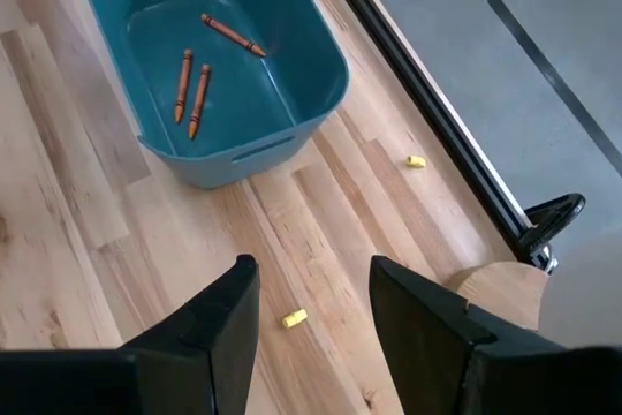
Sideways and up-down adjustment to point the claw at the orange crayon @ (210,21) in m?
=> Left: 0.101 m and up: 0.109 m.
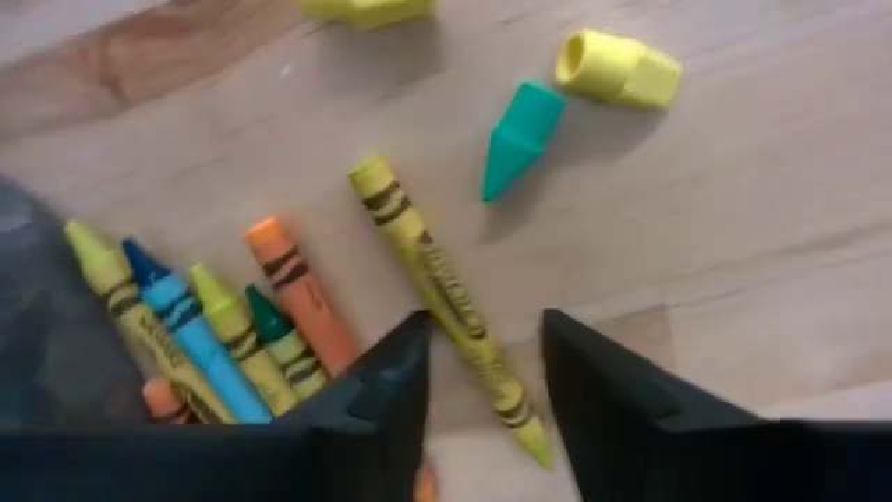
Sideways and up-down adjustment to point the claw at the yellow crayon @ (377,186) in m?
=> Left: 0.025 m and up: 0.037 m.
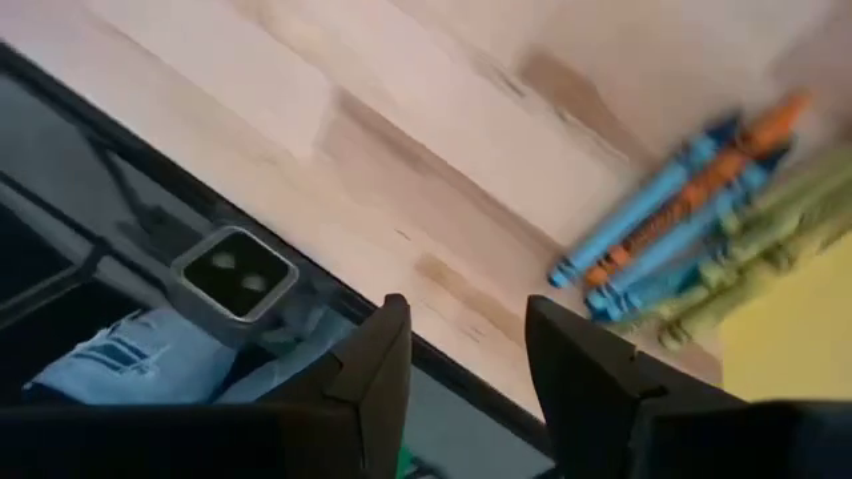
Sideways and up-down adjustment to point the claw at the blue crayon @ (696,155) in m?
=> Right: 0.081 m and up: 0.031 m.
